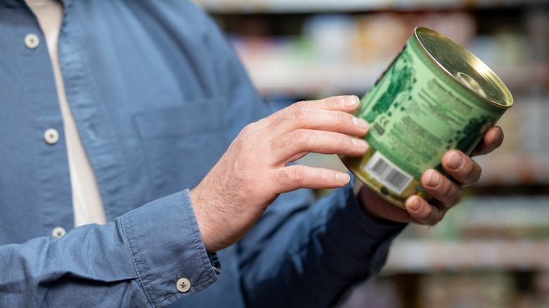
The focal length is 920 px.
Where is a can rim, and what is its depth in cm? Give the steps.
Pixel: (477, 63)
Edges: (415, 28), (512, 104)
Size in the image = √((512 - 415)² + (104 - 28)²) = 123 px
True size ≈ 8.4 cm
Depth = focal length · true size / size in the image = 920 · 8.4 / 123 = 62.8 cm
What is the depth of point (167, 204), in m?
0.602
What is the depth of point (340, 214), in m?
0.710
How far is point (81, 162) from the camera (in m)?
0.705
